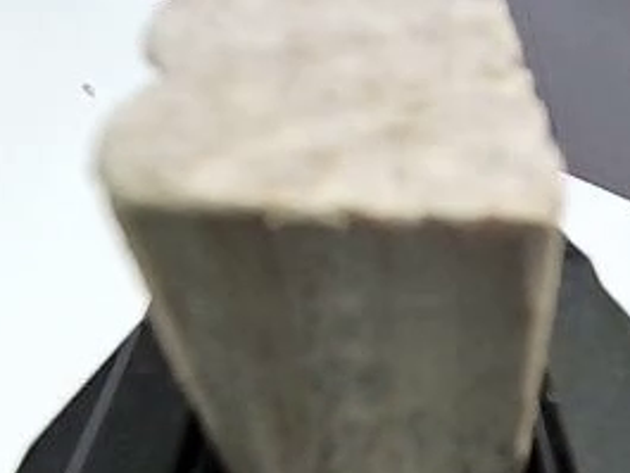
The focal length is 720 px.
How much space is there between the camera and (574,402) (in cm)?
5.7

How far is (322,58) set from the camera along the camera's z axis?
0.184 ft

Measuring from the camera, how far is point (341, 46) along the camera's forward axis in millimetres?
57

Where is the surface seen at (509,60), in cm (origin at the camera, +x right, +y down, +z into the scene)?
(1.5, -1.4, 5.5)

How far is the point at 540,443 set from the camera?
5.7 cm

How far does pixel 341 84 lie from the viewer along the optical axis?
0.178ft

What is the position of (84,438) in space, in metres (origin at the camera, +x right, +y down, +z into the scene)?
(-0.018, 0.016, 0.063)

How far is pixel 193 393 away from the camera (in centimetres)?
5.8

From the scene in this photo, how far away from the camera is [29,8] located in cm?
40.1

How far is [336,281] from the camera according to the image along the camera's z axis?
51mm

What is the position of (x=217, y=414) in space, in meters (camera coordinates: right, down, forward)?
(-0.007, 0.014, 0.058)

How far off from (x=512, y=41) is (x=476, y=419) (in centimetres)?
3.0

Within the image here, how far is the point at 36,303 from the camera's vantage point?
284 millimetres
